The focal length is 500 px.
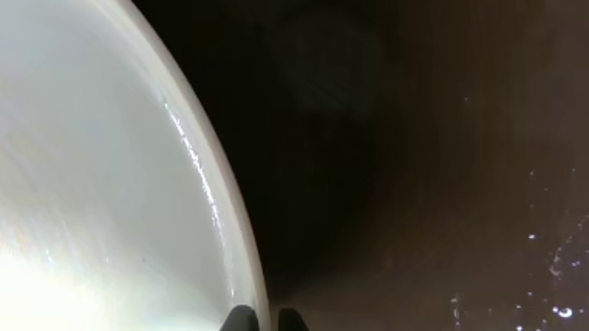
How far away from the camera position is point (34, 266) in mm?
123

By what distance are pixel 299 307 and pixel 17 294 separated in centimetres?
7.5

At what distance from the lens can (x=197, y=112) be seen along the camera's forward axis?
0.100 meters

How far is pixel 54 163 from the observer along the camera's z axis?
11.3 centimetres

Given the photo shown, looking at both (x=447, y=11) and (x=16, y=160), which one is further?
(x=16, y=160)

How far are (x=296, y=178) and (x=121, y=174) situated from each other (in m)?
0.039

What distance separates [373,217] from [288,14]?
0.140 feet

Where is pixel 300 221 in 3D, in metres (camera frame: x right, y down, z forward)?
(0.001, 0.012, 0.104)

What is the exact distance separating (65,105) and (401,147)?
0.073m

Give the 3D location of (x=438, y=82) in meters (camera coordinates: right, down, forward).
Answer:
(0.026, -0.015, 0.091)

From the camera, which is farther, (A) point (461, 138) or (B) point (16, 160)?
(B) point (16, 160)

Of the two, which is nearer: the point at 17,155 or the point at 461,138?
the point at 461,138

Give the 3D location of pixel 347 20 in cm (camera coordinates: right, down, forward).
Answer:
(1.0, -2.7, 9.2)

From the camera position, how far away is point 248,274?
3.98 inches

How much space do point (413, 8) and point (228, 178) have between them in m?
0.047

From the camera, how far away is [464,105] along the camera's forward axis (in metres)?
0.091

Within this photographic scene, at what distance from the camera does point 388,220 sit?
10.0cm

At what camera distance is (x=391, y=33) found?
0.299 feet

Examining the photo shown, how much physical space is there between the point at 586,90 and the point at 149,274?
0.093 m

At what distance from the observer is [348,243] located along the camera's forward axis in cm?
10.3

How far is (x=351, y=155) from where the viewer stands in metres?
0.098
